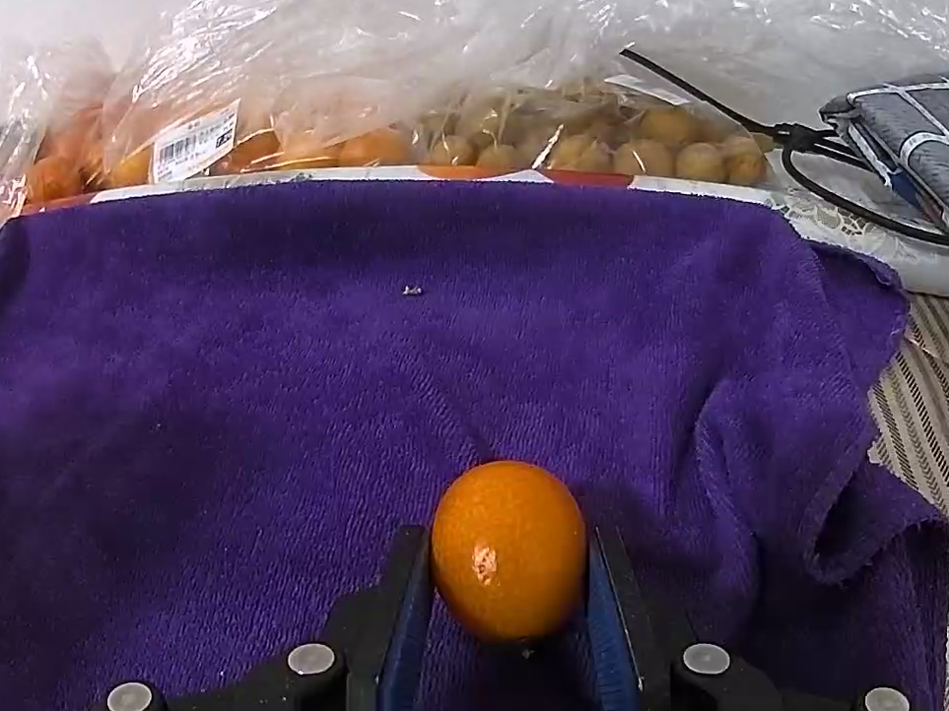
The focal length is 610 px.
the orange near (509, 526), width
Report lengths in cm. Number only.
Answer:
2.9
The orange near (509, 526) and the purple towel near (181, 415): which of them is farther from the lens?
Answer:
purple towel
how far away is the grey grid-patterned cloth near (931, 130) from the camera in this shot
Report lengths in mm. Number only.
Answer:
185
